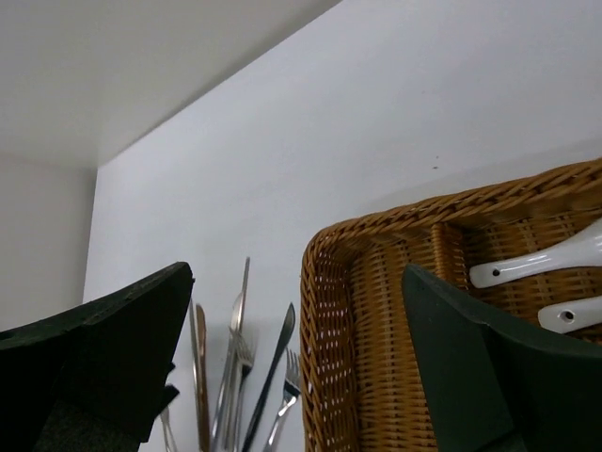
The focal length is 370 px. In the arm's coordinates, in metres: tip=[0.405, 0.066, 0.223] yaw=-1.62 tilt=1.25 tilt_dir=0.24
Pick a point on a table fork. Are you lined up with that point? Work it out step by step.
Table fork: at (292, 393)
Spot straight below the gripper: (467, 299)
Gap right in the picture ≈ -0.193 m
Gap up in the picture ≈ -0.090 m
Picture right, in the arm's axes = (cos(yaw), sin(yaw)) = (cos(-1.62), sin(-1.62)) = (-0.049, -0.999)
Picture up, in the arm's axes = (-sin(yaw), cos(yaw)) = (0.999, -0.049)
Move = gap right · picture right + gap up · picture up = -0.193 · (-0.049, -0.999) + (-0.090) · (0.999, -0.049) = (-0.080, 0.197) m
Goal = tip + move = (0.405, 0.066) + (-0.080, 0.197) = (0.325, 0.263) m
Length of the move = √((-0.080)² + 0.197²) = 0.213 m
Lined up (within 0.02 m)? 0.213 ≥ 0.02, so no
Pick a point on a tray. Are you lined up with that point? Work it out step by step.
Tray: at (364, 404)
Spot straight below the gripper: (467, 299)
Gap right in the picture ≈ -0.099 m
Gap up in the picture ≈ -0.089 m
Picture right, in the arm's axes = (cos(yaw), sin(yaw)) = (cos(-1.62), sin(-1.62)) = (-0.049, -0.999)
Picture up, in the arm's axes = (-sin(yaw), cos(yaw)) = (0.999, -0.049)
Move = gap right · picture right + gap up · picture up = -0.099 · (-0.049, -0.999) + (-0.089) · (0.999, -0.049) = (-0.084, 0.103) m
Goal = tip + move = (0.405, 0.066) + (-0.084, 0.103) = (0.321, 0.169) m
Length of the move = √((-0.084)² + 0.103²) = 0.133 m
Lined up (within 0.02 m)? 0.133 ≥ 0.02, so no
